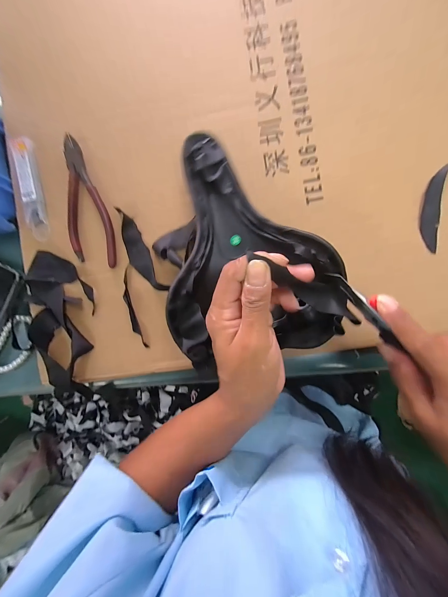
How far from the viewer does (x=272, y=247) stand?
0.749 ft

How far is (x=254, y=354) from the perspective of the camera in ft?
0.504

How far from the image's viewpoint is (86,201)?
0.293 metres

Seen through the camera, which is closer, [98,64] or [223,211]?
[223,211]

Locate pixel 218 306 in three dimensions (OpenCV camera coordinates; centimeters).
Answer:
(-0.4, 0.5, 17.1)

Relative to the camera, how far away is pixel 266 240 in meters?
0.231

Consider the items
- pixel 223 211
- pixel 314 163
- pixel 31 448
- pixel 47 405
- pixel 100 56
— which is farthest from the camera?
pixel 47 405

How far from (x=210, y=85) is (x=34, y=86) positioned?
0.791 feet

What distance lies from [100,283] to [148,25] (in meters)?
0.417

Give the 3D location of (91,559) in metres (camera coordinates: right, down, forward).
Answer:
(-0.082, 0.162, 0.145)

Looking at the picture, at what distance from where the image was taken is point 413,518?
0.149 metres

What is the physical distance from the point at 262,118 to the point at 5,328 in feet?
1.392

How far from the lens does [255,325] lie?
0.155m

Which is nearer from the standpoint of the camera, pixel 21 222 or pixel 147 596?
pixel 147 596

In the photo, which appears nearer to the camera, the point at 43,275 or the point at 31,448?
the point at 43,275

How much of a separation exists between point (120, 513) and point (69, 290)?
239 millimetres

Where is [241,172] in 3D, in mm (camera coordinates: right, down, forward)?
(21, -148, 276)

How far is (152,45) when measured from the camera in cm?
37.8

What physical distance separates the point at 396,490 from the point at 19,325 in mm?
441

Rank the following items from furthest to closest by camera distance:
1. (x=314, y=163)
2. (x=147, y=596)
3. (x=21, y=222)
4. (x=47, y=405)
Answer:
(x=47, y=405)
(x=21, y=222)
(x=314, y=163)
(x=147, y=596)

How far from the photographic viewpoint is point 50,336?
29.4cm

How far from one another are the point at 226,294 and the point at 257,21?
0.342m

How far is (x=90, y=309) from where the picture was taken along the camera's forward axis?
0.965 feet
